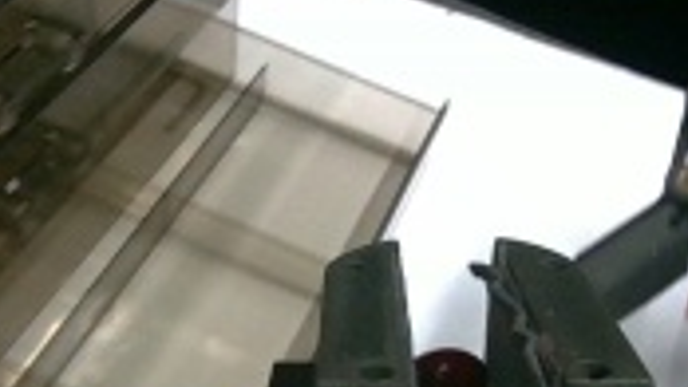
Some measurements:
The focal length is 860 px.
Prompt: Which is the closer of the two, point (247, 41) or point (211, 317)?
Response: Of point (211, 317) and point (247, 41), the one nearer the lens is point (211, 317).

Prompt: How far back from the lens is point (480, 49) (mm)?
Response: The depth of point (480, 49) is 371 mm.

Prompt: what is distance of point (504, 211) to the camera
I need it in mm.
Response: In camera coordinates, point (504, 211) has a depth of 307 mm.

Prompt: Under 100 mm from the camera, point (164, 321)?
Response: no

Prompt: Does the gap between the lens and point (662, 266) exceed 100 mm?
Response: yes

Prompt: Camera distance of point (670, 254) (mm)?
Response: From the lens, point (670, 254) is about 188 mm away.

